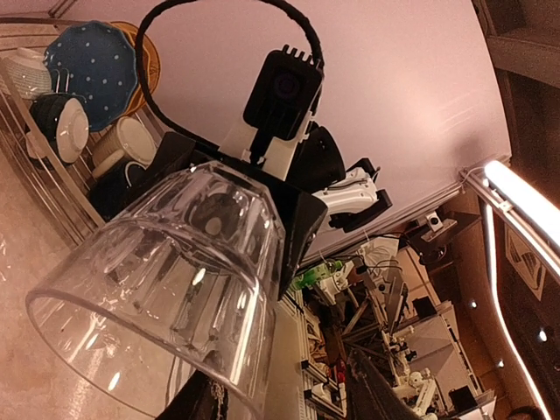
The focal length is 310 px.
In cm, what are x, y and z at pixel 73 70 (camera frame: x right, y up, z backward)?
(-35.5, 24.0, -40.7)

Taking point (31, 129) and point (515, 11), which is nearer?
point (31, 129)

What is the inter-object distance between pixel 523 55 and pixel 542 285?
103.96 inches

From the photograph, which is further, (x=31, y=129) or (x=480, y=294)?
(x=480, y=294)

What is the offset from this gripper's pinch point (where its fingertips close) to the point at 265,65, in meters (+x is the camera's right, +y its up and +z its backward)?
(-0.010, 0.136, -0.073)

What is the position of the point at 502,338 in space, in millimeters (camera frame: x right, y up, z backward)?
(3381, -1945, -3593)

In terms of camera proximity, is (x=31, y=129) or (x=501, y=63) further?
(x=501, y=63)

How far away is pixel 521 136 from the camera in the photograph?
222.4cm

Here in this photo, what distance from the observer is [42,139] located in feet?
0.957

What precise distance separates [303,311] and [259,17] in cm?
103.8

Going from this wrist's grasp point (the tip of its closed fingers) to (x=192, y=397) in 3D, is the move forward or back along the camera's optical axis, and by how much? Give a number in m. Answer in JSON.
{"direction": "back", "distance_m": 0.028}

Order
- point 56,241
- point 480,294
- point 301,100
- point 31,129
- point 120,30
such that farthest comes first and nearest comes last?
point 480,294
point 120,30
point 56,241
point 31,129
point 301,100

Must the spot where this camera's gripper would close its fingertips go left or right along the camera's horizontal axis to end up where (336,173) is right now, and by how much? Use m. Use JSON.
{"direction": "right", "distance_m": 0.050}

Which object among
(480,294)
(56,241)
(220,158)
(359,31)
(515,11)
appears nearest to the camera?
(220,158)

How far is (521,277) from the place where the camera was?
3109 millimetres

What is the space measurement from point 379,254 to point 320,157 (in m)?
0.800

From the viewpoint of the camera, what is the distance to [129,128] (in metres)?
0.481

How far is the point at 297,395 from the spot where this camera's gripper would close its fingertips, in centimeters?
85.9

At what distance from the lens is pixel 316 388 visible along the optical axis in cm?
88.1

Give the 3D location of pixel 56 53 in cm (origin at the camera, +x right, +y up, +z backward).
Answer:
(-38.8, 27.1, -38.6)

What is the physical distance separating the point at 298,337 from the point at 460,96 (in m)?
0.926

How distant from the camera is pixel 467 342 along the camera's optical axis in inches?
160.99

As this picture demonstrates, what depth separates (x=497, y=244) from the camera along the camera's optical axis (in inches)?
138.41

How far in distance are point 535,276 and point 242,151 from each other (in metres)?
4.134

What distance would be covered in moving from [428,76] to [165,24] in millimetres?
659

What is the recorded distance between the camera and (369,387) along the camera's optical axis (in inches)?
2.70

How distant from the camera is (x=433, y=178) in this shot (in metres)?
0.831
